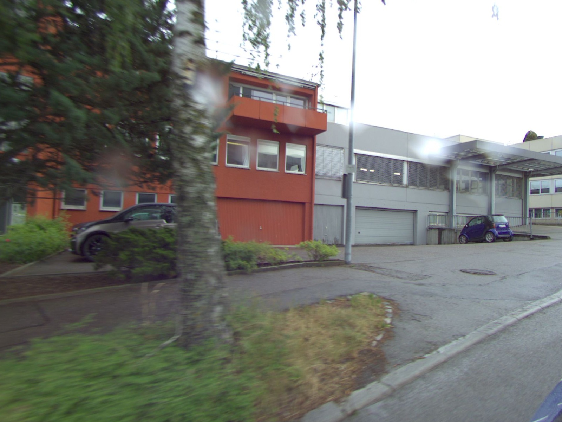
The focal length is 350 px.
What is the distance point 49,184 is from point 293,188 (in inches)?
620

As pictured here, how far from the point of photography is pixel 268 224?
19.8 metres

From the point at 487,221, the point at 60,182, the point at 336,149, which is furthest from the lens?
the point at 336,149

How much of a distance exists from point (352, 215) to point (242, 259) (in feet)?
54.4

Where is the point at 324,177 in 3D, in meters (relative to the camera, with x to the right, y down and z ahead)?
(2.74, -2.02, 21.90)

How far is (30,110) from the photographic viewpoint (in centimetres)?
461

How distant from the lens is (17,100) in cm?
479

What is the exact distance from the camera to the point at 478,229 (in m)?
19.3

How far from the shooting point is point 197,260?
6216 mm

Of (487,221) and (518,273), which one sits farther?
(487,221)

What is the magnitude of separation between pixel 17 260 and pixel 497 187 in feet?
102

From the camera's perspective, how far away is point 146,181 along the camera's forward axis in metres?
6.46

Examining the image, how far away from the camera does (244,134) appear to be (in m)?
19.2

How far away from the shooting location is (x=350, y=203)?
2265 centimetres

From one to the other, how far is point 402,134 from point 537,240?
11.3m

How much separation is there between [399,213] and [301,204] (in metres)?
8.29

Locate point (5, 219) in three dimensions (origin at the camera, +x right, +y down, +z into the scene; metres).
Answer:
(-9.99, 0.29, 13.05)

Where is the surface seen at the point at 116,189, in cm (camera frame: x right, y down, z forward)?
(-776, -99, 1675)

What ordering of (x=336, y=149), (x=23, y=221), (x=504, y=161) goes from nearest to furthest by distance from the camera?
(x=23, y=221), (x=336, y=149), (x=504, y=161)

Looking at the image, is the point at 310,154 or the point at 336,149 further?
the point at 336,149

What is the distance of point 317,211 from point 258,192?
4.40m

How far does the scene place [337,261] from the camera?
846cm

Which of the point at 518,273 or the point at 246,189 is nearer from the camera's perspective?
the point at 518,273
